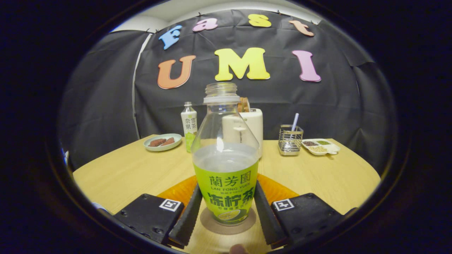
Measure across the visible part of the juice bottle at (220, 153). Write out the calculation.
True size ≈ 5.9 cm
Opposite edges: (191, 152), (258, 155)
Apparent size = √((258 - 191)² + (155 - 152)²) = 67 px
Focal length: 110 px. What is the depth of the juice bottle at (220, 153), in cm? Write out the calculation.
Depth = focal length × true size / apparent size = 110 × 5.9 / 67 = 9.7 cm
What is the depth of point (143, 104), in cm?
70.5
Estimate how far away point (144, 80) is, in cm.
65.9
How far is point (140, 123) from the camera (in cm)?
74.6
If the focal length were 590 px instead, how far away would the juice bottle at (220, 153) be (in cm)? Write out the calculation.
Depth = focal length × true size / apparent size = 590 × 5.9 / 67 = 52.0 cm
